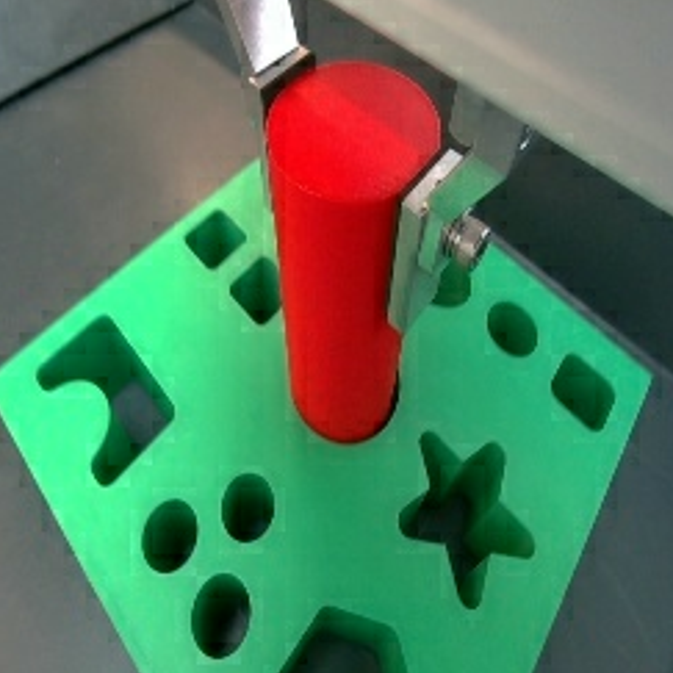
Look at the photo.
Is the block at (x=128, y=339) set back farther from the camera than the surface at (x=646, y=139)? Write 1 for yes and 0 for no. 1
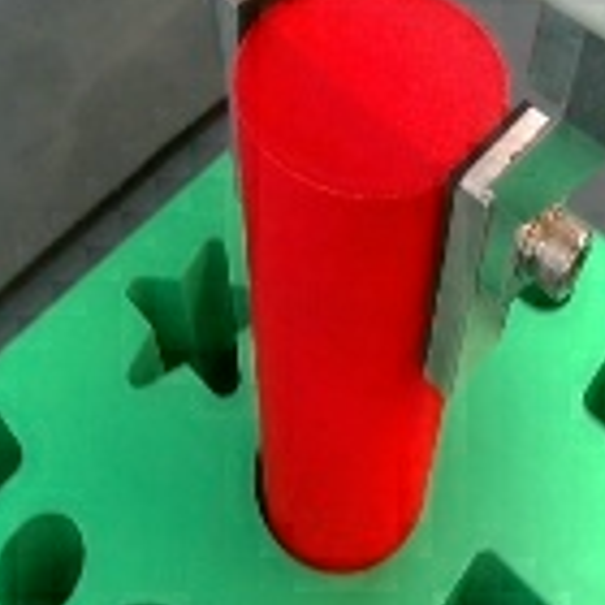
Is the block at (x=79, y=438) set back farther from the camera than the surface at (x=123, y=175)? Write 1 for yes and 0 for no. 0
